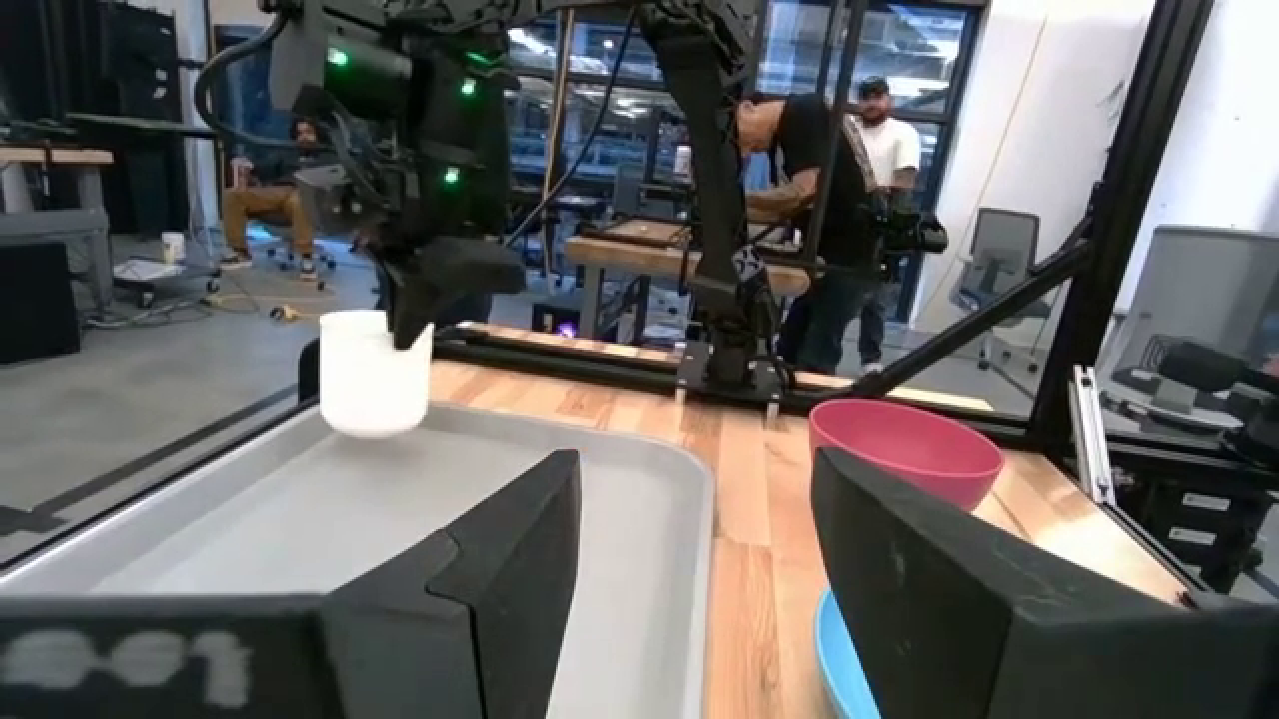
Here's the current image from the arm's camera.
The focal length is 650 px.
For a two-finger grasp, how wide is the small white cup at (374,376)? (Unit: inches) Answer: 3.2 inches
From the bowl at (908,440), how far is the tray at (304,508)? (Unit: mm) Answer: 499 millimeters
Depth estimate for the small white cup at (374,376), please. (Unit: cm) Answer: 50.2 centimeters
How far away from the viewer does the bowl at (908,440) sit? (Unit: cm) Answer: 58.8 centimeters
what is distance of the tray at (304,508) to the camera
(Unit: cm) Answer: 45.1 centimeters
